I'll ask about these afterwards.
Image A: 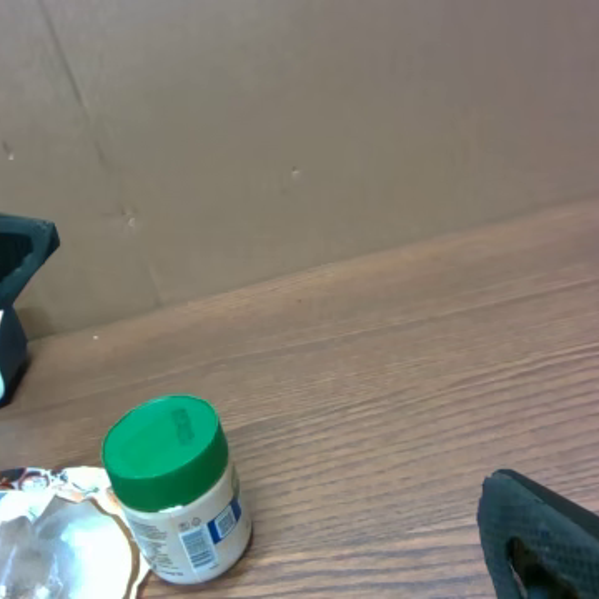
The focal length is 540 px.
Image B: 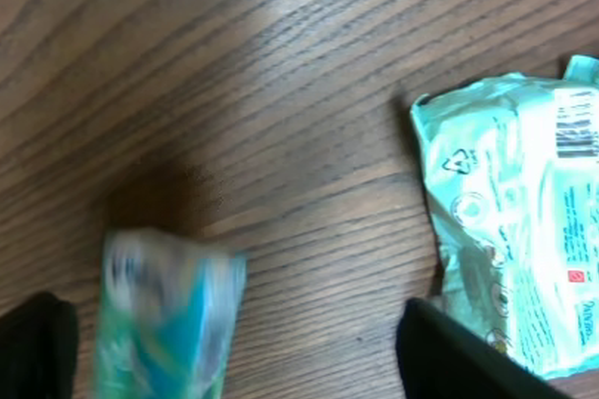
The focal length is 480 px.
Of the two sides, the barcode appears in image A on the left.
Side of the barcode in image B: right.
